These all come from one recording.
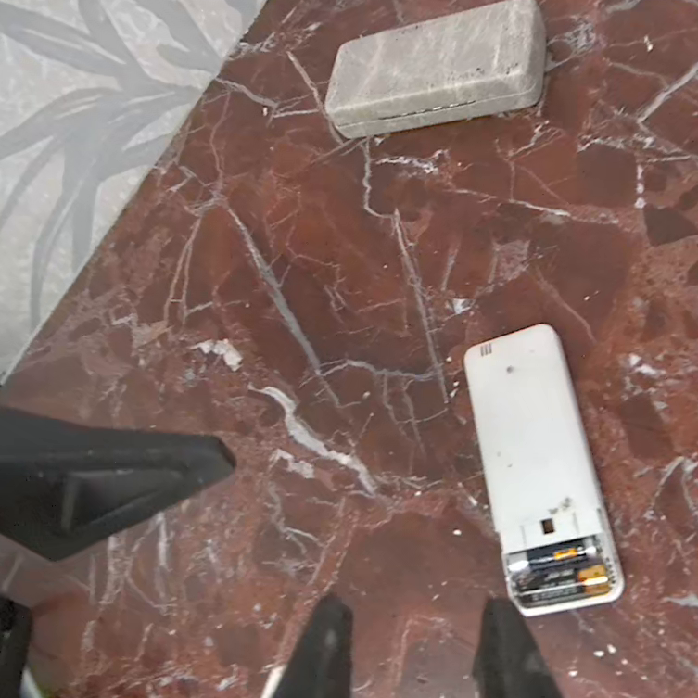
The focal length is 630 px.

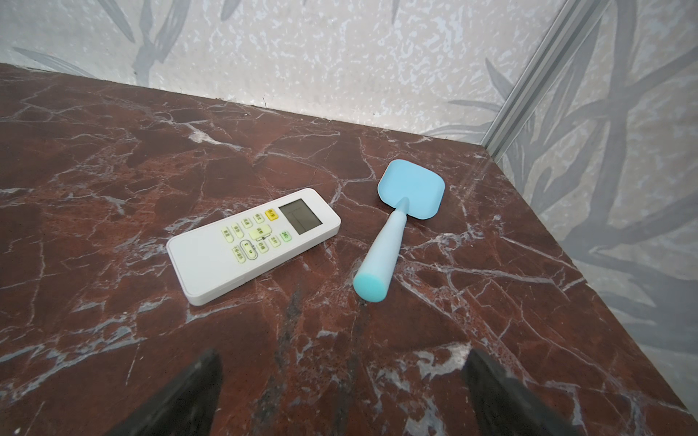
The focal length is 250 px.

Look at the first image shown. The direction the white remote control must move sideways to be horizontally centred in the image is left.
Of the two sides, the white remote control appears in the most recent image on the left.
